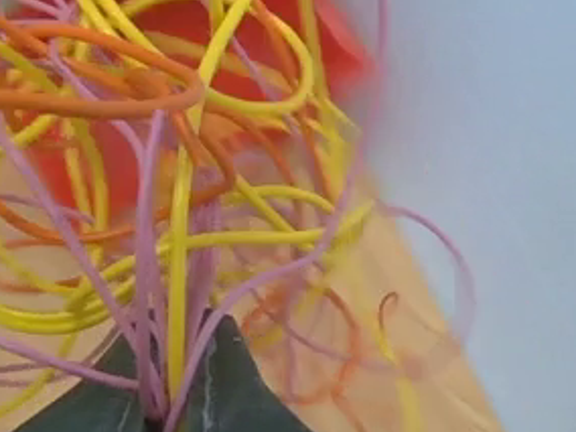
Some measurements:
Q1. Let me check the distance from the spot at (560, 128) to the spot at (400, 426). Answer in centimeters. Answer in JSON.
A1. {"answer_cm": 18.7}

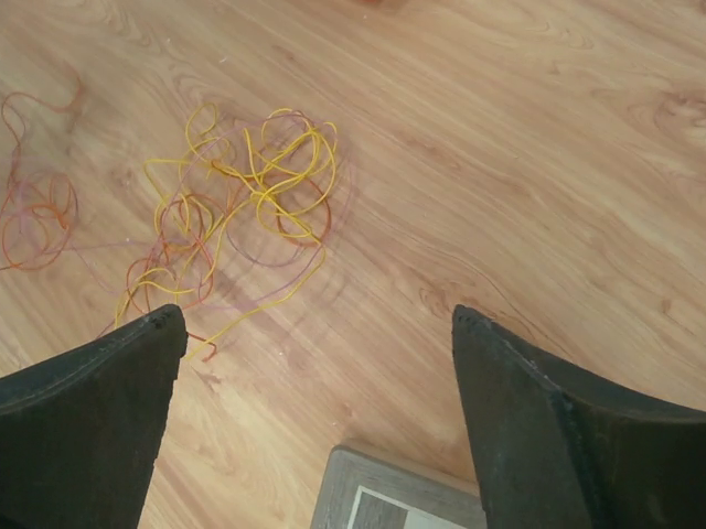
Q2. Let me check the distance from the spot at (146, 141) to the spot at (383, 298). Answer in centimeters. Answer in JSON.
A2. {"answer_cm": 25.4}

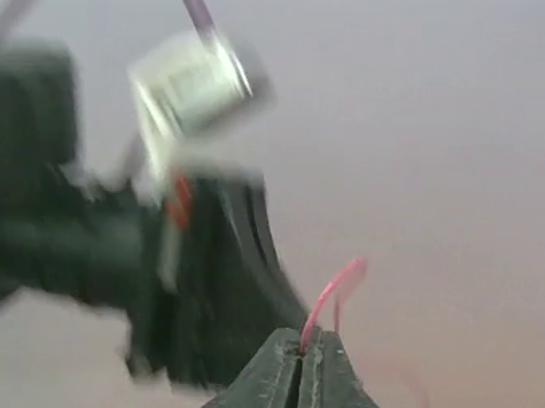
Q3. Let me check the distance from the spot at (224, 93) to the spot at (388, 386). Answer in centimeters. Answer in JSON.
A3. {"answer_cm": 53.0}

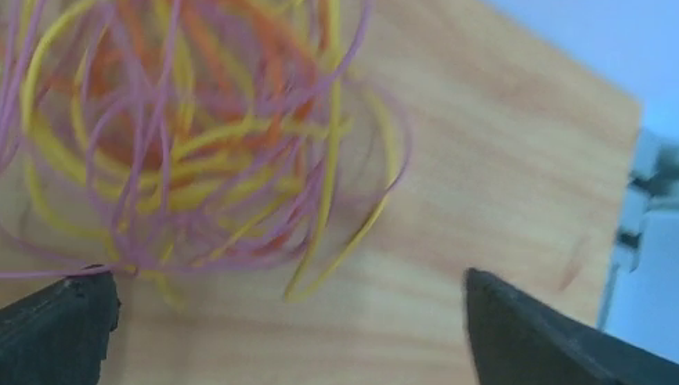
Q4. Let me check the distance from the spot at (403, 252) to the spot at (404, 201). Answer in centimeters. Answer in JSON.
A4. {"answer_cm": 1.8}

